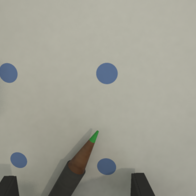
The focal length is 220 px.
What's the distance to pixel column 56, row 51 from the camera position?
Options: 119 mm | 58 mm
=> 119 mm
What's the z-distance of pixel column 152, row 145 from the camera?
Options: 127 mm | 269 mm
=> 127 mm
the depth at pixel column 156, row 6?
Options: 107 mm | 71 mm
=> 107 mm
